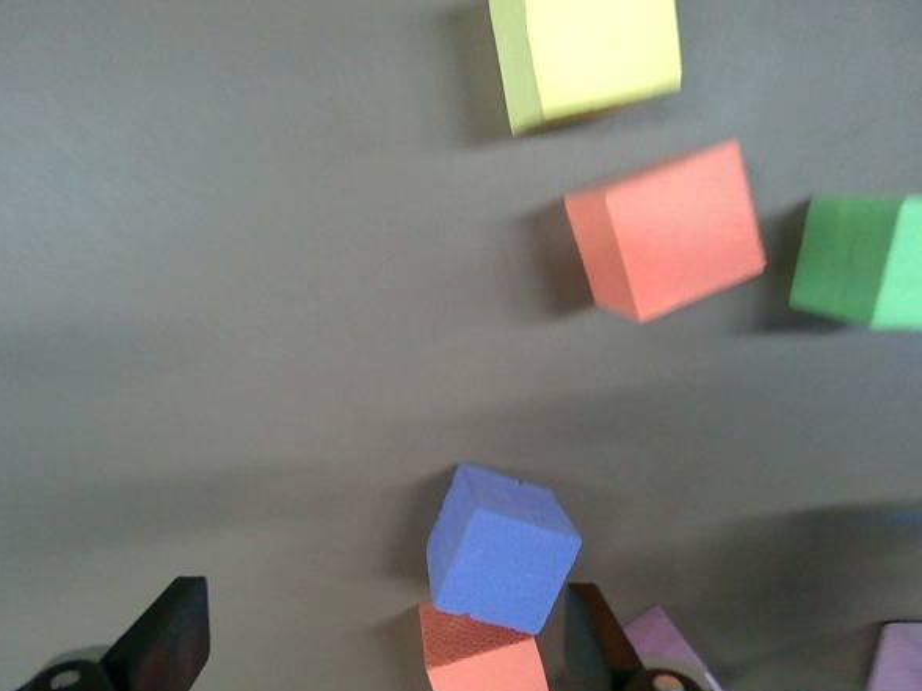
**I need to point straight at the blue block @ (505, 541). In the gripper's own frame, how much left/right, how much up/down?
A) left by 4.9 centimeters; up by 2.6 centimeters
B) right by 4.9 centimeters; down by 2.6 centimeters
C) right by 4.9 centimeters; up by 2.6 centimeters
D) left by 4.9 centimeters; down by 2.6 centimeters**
B) right by 4.9 centimeters; down by 2.6 centimeters

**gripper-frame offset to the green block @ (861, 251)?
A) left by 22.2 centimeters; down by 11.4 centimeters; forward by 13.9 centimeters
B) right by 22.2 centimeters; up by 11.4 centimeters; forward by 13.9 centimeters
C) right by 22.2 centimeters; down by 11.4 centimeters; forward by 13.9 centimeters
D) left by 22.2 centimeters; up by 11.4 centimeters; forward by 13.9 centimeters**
B) right by 22.2 centimeters; up by 11.4 centimeters; forward by 13.9 centimeters

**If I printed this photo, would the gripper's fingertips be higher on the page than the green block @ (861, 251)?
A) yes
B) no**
B) no

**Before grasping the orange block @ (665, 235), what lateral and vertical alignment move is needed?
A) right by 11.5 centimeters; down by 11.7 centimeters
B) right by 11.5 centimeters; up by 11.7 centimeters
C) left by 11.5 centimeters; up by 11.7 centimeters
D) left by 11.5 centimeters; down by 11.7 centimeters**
B) right by 11.5 centimeters; up by 11.7 centimeters

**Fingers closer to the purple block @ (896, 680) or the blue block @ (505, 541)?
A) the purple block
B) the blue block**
B) the blue block

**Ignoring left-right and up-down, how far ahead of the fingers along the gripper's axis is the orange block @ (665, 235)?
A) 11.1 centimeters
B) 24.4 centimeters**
A) 11.1 centimeters

